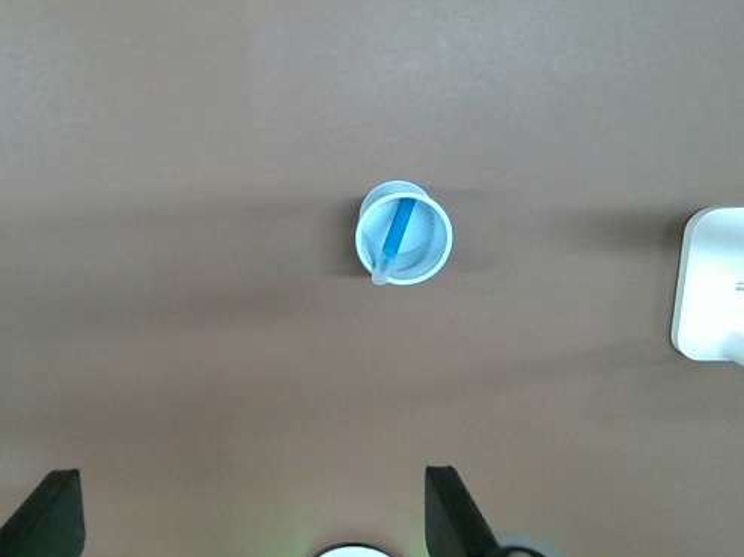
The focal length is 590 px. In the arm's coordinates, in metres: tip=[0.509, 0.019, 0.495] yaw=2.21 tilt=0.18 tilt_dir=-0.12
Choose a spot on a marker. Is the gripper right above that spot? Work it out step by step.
Marker: at (393, 235)
Going straight down, the gripper lands at: (335, 208)
Error right in the image ≈ 0.061 m
Error up in the image ≈ -0.018 m
Image right, in the arm's axes = (cos(yaw), sin(yaw)) = (cos(2.21), sin(2.21)) = (-0.597, 0.803)
Image up, in the arm's axes = (-sin(yaw), cos(yaw)) = (-0.803, -0.597)
Move = error right × image right + error up × image up = 0.061 × (-0.597, 0.803) + (-0.018) × (-0.803, -0.597) = (-0.022, 0.060) m
Goal = tip + move = (0.509, 0.019) + (-0.022, 0.060) = (0.487, 0.079) m
Distance to move = √((-0.022)² + 0.060²) = 0.064 m
Lined up (within 0.02 m)? 0.064 ≥ 0.02, so no
